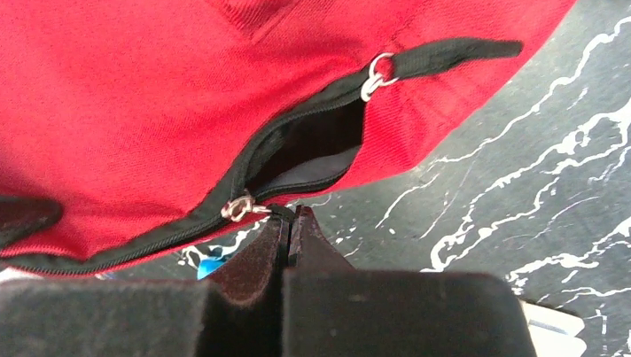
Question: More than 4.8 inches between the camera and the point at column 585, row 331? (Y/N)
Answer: Y

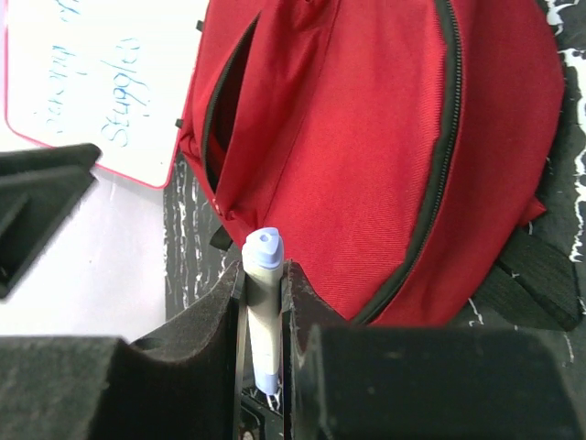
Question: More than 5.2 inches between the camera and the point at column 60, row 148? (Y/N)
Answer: Y

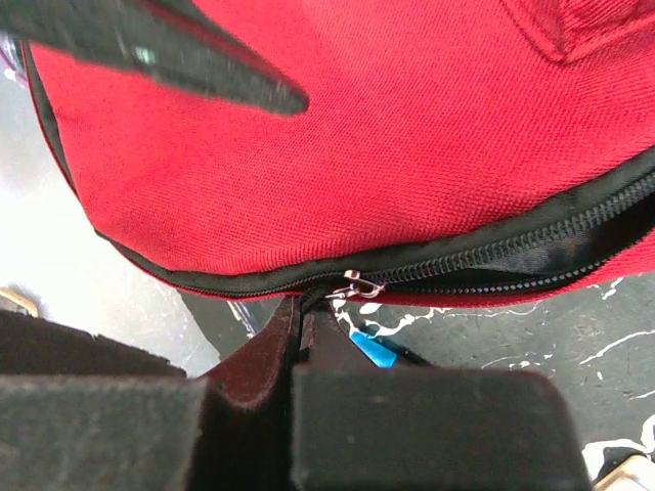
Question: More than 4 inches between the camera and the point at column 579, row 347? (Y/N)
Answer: Y

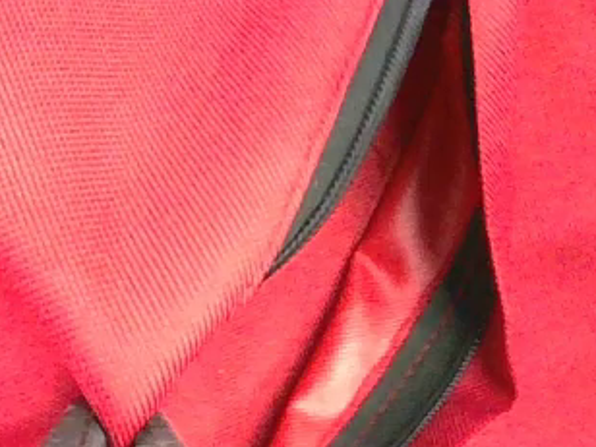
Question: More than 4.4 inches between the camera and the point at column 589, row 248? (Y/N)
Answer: Y

